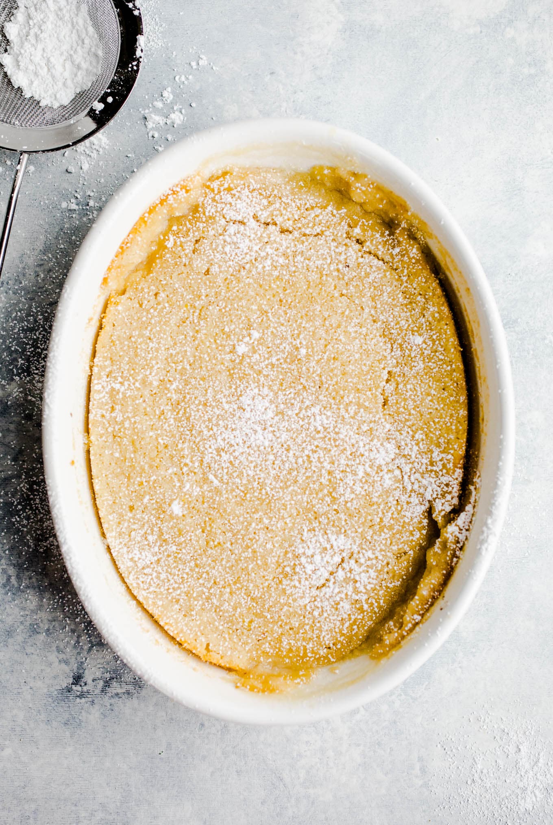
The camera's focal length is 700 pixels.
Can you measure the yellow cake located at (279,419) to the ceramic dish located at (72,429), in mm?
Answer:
~87 millimetres
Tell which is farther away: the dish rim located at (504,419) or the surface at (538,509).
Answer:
The surface at (538,509)
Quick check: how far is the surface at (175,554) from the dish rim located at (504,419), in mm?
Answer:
~148 millimetres
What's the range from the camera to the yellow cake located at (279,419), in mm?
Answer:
~299 millimetres
